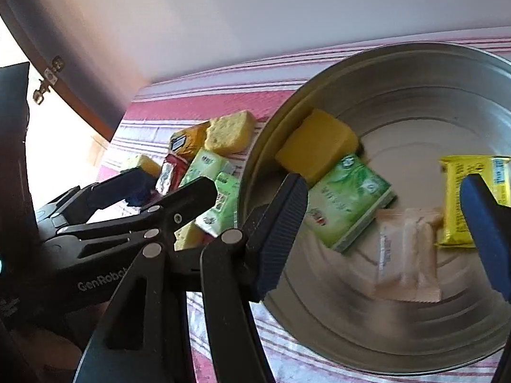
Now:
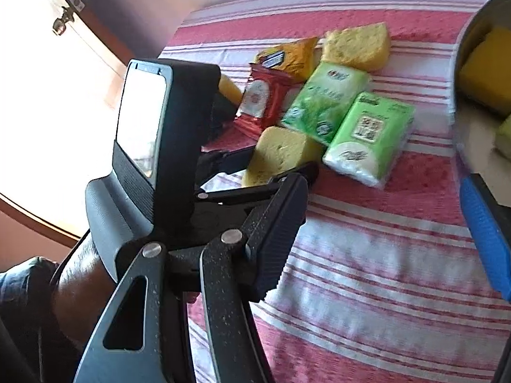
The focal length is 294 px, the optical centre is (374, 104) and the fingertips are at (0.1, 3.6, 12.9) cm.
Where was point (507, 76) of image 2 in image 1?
[307, 160]
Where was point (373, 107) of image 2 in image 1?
[223, 185]
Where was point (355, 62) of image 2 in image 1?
[223, 147]
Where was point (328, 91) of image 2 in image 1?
[200, 173]
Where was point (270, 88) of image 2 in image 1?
[173, 170]
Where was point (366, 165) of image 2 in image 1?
[214, 228]
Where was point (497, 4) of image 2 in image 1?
[311, 90]
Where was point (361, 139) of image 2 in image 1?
[214, 209]
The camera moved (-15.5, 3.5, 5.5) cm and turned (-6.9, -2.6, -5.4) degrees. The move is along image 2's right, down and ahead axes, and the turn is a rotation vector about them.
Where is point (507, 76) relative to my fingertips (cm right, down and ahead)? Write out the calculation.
In image 1: (307, 160)
Lens distortion: too large to triangulate
Depth by eye: about 21.1 cm
Right of the camera: about 10.4 cm
Down from the camera: about -2.2 cm
Offset = (right, down, depth) - fingertips = (10.4, -2.2, 21.1) - (0.1, 3.6, 12.9) = (10.3, -5.8, 8.2) cm
Would closing now pinch that exact spot? no
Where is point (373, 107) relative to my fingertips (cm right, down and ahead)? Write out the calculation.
In image 1: (223, 185)
Lens distortion: too large to triangulate
Depth by eye: about 23.8 cm
Right of the camera = (x - centre x) * depth / focal length = (373 - 374) * 23.8 / 294 = -0.1 cm
Down from the camera = (y - centre y) * depth / focal length = (107 - 104) * 23.8 / 294 = 0.2 cm
Offset = (right, down, depth) - fingertips = (-0.1, 0.2, 23.8) - (0.1, 3.6, 12.9) = (-0.2, -3.4, 10.9) cm
Would closing now pinch that exact spot? no
